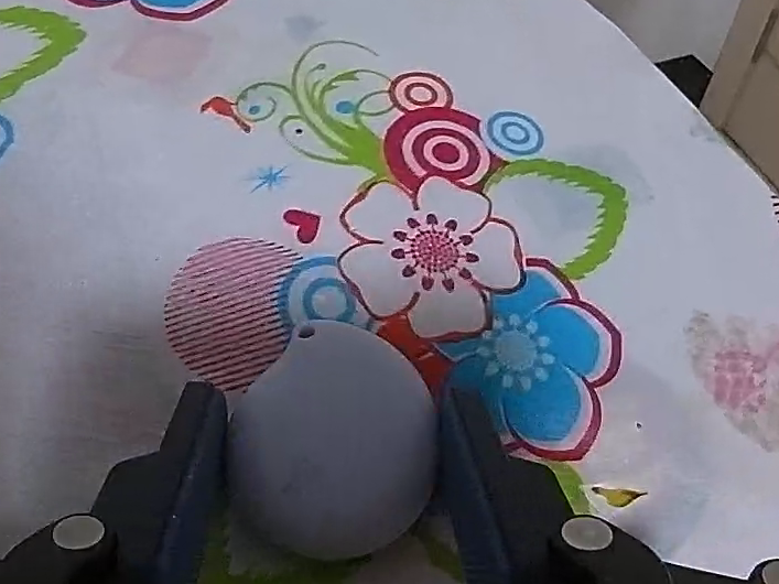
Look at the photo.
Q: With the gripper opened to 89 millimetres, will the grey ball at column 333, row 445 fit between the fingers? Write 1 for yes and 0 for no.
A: 1
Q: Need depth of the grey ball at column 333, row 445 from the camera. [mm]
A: 111 millimetres.
